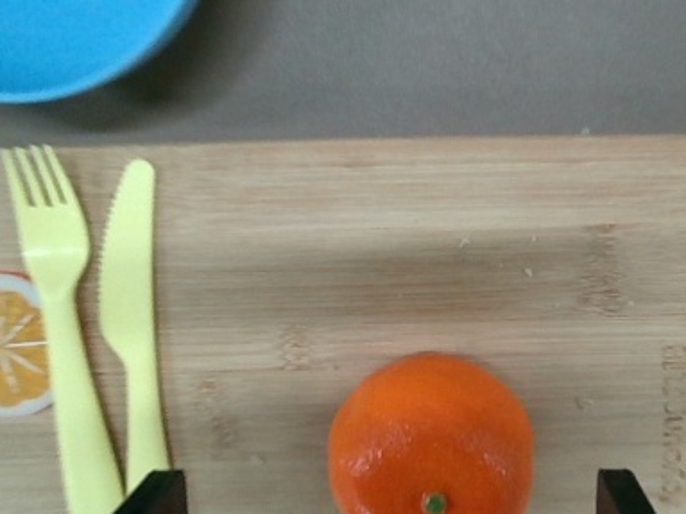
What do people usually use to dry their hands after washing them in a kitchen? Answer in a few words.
A towel or paper towel
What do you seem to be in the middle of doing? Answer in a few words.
Possibly reaching for a fruit
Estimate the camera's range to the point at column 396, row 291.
about 10.9 in
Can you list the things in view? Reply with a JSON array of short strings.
["orange citrus fruit", "pale yellow fork", "pale yellow knife", "citrus slice", "wooden board", "round blue dish", "grey surface", "dark gripper tips"]
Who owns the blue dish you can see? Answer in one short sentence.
I can't tell who owns it from a photo.
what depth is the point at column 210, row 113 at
about 11.3 in
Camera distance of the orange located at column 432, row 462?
about 9.0 in
